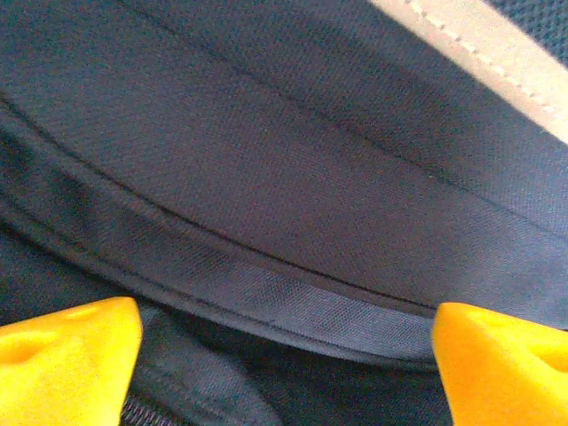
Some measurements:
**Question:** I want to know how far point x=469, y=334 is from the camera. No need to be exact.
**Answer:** about 79 millimeters

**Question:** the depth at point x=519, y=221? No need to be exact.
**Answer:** about 109 millimeters

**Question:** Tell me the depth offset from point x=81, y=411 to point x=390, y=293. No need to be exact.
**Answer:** about 41 millimeters

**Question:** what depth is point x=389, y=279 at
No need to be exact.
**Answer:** about 111 millimeters

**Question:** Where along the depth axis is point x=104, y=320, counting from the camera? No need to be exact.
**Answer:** about 80 millimeters

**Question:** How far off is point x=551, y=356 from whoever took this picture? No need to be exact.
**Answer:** about 71 millimeters

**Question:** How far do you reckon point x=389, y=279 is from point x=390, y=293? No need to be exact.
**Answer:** about 5 millimeters

